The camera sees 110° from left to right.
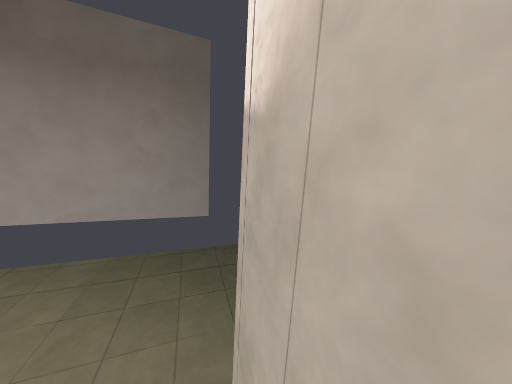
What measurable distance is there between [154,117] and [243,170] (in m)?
2.88

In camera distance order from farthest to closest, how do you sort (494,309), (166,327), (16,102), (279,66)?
(16,102) → (166,327) → (279,66) → (494,309)

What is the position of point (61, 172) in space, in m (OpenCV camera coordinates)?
(-2.689, -0.270, 2.510)

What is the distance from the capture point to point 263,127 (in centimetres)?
40.4

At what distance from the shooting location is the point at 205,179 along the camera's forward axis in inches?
125.33

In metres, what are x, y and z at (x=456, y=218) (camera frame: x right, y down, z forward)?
(0.124, 0.016, 0.113)

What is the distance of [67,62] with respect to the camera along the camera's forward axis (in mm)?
2338

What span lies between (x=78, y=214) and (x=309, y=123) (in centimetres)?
362.2

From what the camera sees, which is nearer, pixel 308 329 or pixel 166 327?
pixel 308 329

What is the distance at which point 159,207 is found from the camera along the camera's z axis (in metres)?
3.01

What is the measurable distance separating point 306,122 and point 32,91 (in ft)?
12.14

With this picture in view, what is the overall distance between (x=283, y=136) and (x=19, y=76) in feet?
12.26

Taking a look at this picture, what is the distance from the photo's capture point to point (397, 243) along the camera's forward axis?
0.474ft

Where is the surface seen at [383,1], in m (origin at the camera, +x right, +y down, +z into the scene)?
(0.108, -0.161, 0.154)

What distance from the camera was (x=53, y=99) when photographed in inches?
92.71

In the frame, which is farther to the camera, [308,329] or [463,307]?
[308,329]

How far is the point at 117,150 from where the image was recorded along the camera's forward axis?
2681 millimetres

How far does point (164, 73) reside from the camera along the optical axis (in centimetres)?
270.9

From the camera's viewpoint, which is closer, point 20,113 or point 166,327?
point 166,327

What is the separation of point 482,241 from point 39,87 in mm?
3846

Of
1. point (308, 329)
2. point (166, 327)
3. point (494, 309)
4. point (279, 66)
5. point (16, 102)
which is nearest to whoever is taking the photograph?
point (494, 309)

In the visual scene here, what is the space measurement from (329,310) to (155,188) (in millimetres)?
3227

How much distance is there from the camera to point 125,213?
112.60 inches
